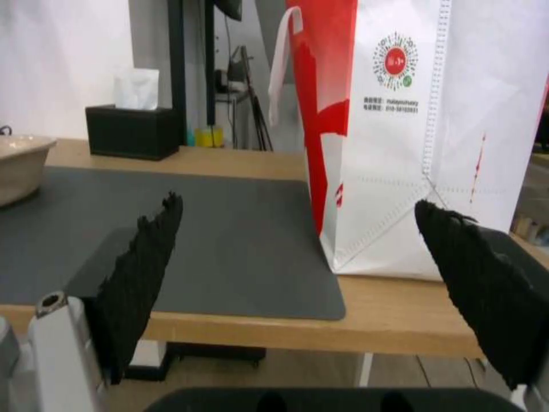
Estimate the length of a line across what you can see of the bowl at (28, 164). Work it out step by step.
Real size ≈ 11.5 cm
Edges: (28, 135), (28, 195)
Size in pixels = 195 − 135 = 60 px
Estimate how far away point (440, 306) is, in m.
0.329
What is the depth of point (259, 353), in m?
1.279
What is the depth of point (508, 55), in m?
0.279
